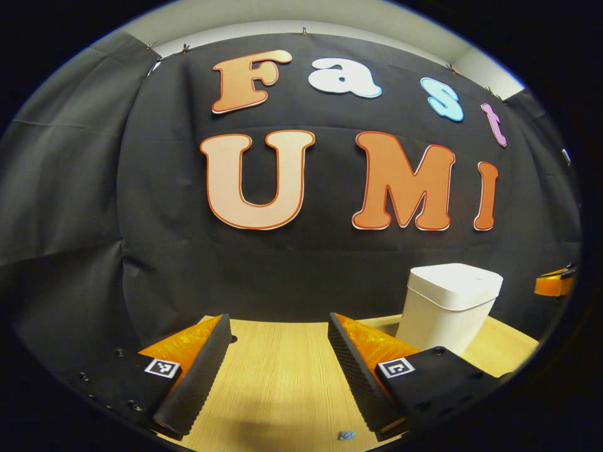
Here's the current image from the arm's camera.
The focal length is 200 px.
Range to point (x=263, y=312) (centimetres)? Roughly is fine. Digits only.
59
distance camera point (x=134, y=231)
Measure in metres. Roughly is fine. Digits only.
0.40
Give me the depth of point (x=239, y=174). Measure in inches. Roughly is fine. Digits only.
21
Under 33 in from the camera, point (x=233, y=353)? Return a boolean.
true
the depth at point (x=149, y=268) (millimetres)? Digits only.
437
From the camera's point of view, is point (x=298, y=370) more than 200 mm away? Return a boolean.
true
